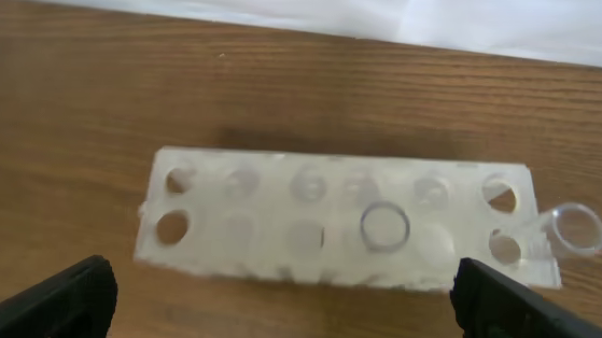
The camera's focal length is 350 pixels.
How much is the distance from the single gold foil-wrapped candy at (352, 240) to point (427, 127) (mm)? There isn't a single gold foil-wrapped candy in this view.
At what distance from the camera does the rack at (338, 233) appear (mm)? around 163 millimeters
